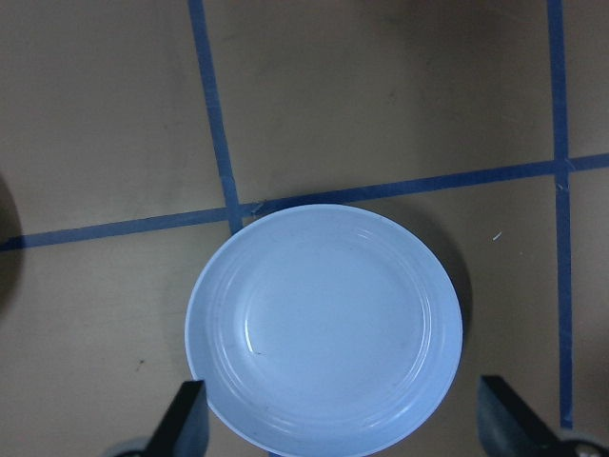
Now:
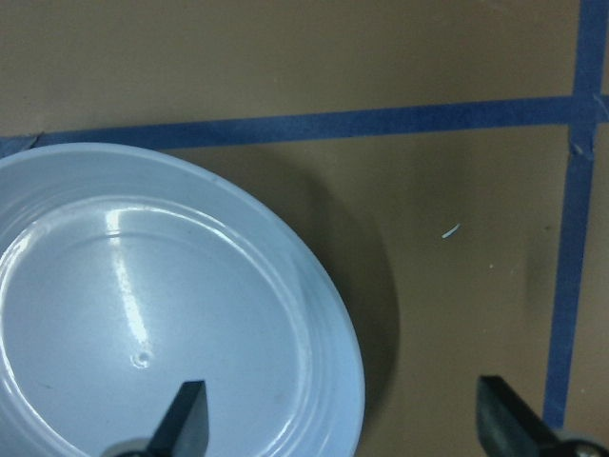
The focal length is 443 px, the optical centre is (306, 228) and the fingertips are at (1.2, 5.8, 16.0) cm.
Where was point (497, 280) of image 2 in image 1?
[524, 261]
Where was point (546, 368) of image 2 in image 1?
[558, 310]
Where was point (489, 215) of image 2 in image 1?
[517, 225]
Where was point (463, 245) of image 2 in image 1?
[504, 243]
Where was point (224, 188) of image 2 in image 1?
[384, 222]
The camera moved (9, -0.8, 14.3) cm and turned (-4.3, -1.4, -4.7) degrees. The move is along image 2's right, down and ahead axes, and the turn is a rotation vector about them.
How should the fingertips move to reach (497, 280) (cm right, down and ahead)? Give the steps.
In image 1: (524, 261)
Lens distortion: small
With the camera's turn undone = (524, 261) rotated by (4.3, 1.4, 4.7) degrees = (535, 246)
Disparity in x = 535 - 497 = 38 px
Pixels from centre = 535 - 306 = 229 px
Depth = (focal length * move right - pixels from centre * move ahead) / disparity = (443 * 9 - 229 * 14.3) / 38 = (3987 - 3274.7) / 38 = 712.3 / 38 = 18.7 cm
Right of the camera = (x - centre x) * depth / focal length = (497 - 306) * 18.7 / 443 = 8.1 cm
Down from the camera = (y - centre y) * depth / focal length = (280 - 228) * 18.7 / 443 = 2.2 cm
From the fingertips = (right, down, depth) - fingertips = (8.1, 2.2, 18.7) - (1.2, 5.8, 16.0) = (6.9, -3.6, 2.7) cm
Between the fingers? no
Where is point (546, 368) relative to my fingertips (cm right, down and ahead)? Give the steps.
In image 1: (558, 310)
Lens distortion: small
With the camera's turn undone = (558, 310) rotated by (4.3, 1.4, 4.7) degrees = (563, 298)
Disparity in y = 298 - 368 = -70 px
Pixels from centre = 298 - 228 = 70 px
Depth = (focal length * move down - pixels from centre * move ahead) / disparity = (443 * (-0.8) - 70 * 14.3) / (-70) = (-354.4 - 1001) / (-70) = -1355.4 / (-70) = 19.4 cm
Right of the camera = (x - centre x) * depth / focal length = (546 - 306) * 19.4 / 443 = 10.5 cm
Down from the camera = (y - centre y) * depth / focal length = (368 - 228) * 19.4 / 443 = 6.1 cm
From the fingertips = (right, down, depth) - fingertips = (10.5, 6.1, 19.4) - (1.2, 5.8, 16.0) = (9.3, 0.3, 3.4) cm
Between the fingers? no
